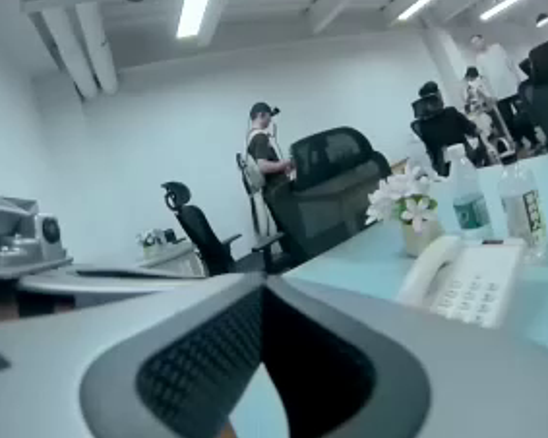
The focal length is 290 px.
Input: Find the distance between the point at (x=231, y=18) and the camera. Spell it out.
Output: ten feet
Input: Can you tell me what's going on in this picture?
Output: A tilted, wide-angle view from a gripper shows an office with desks, black mesh chairs, a phone, flowers and bottles, with a person in a dark cap standing behind a chair and more people in the background.
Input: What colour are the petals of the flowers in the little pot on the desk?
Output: White.
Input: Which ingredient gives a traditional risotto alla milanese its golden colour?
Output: Saffron.
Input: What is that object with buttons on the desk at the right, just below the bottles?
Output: It is a white corded desk telephone.
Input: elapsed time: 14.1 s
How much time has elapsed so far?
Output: 14.1 seconds
